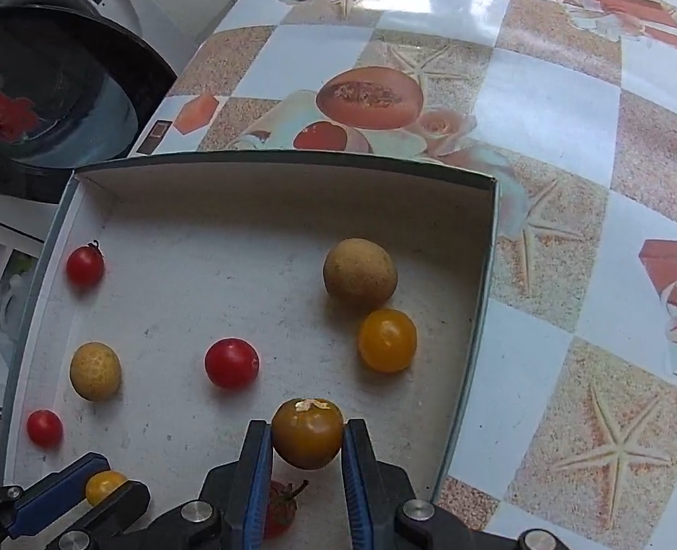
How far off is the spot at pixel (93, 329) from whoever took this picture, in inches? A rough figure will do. 7 in
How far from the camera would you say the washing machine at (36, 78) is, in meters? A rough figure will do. 0.36 m
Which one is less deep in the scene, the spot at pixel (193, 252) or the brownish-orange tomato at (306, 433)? the brownish-orange tomato at (306, 433)
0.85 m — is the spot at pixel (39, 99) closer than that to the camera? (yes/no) yes
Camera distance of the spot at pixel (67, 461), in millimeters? 169 mm
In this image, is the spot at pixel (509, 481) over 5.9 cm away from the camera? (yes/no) yes
